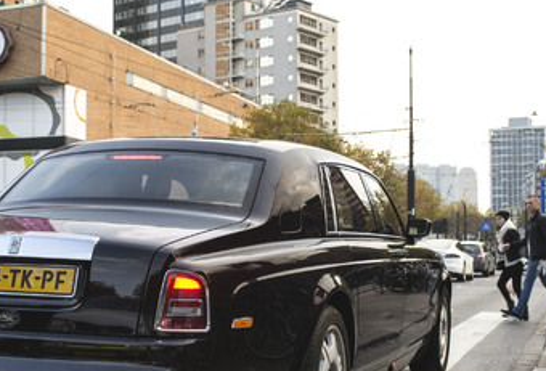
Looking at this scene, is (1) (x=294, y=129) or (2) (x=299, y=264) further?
(1) (x=294, y=129)

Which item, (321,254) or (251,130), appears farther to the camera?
(251,130)

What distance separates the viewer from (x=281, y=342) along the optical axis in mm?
3707

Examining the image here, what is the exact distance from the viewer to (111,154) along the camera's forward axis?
4579 mm

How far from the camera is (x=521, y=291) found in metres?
13.2

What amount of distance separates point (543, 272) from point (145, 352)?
10.4 metres

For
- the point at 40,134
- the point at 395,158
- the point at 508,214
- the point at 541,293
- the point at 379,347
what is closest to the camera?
the point at 379,347

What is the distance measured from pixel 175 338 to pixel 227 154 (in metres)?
1.37

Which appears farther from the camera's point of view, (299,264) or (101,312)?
(299,264)

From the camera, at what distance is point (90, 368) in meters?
3.28

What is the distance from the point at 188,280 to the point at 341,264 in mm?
1257

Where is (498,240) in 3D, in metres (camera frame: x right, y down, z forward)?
(3.67, 0.89, 13.92)

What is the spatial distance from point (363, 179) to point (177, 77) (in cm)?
5468

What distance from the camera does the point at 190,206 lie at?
4.10 m

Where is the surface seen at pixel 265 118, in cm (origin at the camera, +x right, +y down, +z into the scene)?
(-45, -405, 5107)

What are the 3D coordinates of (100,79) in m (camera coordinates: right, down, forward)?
(-10.17, -6.24, 49.79)

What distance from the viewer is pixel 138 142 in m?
4.73

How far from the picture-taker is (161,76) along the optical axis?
56927mm

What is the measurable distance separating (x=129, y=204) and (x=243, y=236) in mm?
663

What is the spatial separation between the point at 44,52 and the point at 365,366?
4349 cm

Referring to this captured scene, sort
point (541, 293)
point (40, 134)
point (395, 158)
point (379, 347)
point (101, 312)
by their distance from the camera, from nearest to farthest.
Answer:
point (101, 312)
point (379, 347)
point (541, 293)
point (40, 134)
point (395, 158)

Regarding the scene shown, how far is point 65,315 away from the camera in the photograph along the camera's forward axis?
132 inches

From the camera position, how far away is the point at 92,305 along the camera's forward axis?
336 centimetres
